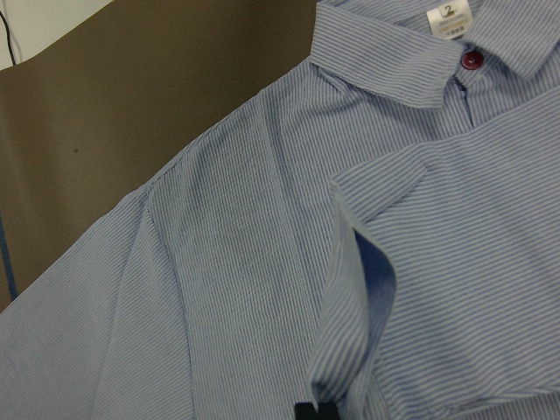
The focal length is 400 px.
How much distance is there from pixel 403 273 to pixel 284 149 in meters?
0.12

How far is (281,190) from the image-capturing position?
12.03 inches

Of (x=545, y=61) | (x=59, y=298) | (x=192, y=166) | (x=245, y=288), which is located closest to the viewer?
(x=545, y=61)

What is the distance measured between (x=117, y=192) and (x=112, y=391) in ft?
0.57

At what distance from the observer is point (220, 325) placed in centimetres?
31.8

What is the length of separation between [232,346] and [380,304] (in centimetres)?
16.9

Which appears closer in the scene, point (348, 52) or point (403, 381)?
point (403, 381)

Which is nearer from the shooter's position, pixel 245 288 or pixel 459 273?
pixel 459 273

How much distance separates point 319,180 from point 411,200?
67 millimetres

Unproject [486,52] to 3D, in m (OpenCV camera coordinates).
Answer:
(0.131, -0.100, 0.257)

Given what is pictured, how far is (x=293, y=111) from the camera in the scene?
306 millimetres

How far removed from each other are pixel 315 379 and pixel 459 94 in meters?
0.20

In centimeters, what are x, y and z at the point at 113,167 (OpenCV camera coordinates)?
(-15.2, -3.7, 36.7)

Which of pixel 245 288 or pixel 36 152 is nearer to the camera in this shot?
pixel 245 288

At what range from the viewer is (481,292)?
9.84 inches

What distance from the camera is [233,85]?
0.33 m

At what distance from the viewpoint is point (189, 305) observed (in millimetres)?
331

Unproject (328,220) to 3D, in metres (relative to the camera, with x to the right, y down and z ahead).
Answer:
(0.034, 0.008, 0.294)

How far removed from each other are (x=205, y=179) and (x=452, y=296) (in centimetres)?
20.3

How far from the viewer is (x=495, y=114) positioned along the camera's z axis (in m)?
0.26

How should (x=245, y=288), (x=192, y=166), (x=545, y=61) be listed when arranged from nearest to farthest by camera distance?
(x=545, y=61), (x=245, y=288), (x=192, y=166)

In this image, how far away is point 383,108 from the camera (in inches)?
11.17

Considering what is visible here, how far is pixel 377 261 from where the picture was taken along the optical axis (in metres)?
0.19
